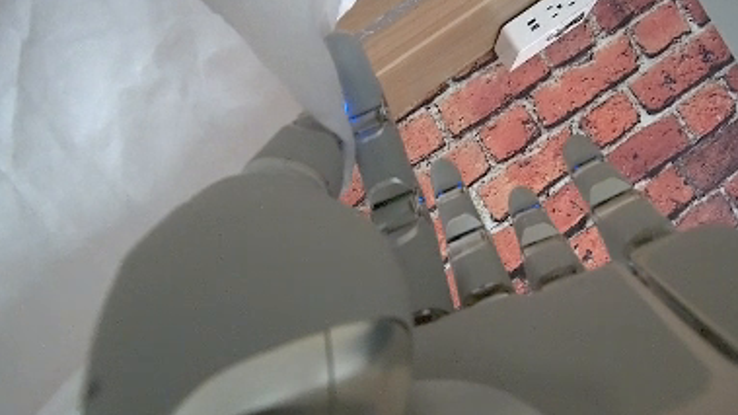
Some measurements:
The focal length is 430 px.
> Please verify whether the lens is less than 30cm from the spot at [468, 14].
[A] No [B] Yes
A
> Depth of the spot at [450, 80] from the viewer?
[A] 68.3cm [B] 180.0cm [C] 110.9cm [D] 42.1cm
A
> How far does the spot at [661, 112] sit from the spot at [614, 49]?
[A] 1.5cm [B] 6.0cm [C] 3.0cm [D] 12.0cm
D
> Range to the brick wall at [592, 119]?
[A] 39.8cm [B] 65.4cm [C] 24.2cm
B
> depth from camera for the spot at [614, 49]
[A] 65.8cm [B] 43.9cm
A
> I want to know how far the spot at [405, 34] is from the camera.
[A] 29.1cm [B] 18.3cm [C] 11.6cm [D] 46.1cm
D
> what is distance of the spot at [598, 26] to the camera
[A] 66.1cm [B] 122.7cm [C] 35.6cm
A
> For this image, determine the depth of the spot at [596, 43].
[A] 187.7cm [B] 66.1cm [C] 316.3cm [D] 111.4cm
B
